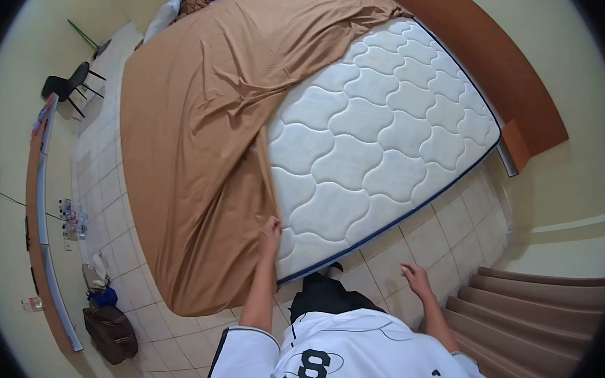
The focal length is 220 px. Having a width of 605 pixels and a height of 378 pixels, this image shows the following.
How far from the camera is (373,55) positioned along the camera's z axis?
2.993ft

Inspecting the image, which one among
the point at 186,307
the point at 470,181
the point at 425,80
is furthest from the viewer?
the point at 470,181

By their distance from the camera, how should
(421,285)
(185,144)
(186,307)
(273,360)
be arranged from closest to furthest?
1. (273,360)
2. (421,285)
3. (186,307)
4. (185,144)

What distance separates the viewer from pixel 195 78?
860 mm

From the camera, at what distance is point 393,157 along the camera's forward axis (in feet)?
2.671

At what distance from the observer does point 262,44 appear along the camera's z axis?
871 millimetres

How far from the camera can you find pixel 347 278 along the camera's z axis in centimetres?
120.3

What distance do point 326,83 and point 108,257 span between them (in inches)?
80.51

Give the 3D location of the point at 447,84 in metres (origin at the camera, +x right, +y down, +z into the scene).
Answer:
(0.809, -0.578, 0.892)

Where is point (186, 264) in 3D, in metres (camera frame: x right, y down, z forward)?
(-0.447, 0.294, 0.713)

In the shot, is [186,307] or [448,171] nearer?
[186,307]

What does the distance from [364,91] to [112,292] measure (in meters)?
2.321

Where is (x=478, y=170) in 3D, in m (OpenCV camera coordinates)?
(1.424, -0.150, 1.313)

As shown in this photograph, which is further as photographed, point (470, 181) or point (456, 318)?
point (470, 181)

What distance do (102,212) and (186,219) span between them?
4.620ft

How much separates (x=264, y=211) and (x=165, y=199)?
0.429 meters

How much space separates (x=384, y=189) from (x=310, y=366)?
674 millimetres

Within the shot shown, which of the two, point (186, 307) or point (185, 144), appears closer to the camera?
point (186, 307)

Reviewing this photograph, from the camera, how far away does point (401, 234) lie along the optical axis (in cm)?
124.6

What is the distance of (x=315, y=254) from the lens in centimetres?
72.4

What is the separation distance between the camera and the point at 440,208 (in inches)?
50.04

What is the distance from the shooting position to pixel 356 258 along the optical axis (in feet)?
4.028

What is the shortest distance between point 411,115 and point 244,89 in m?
0.749
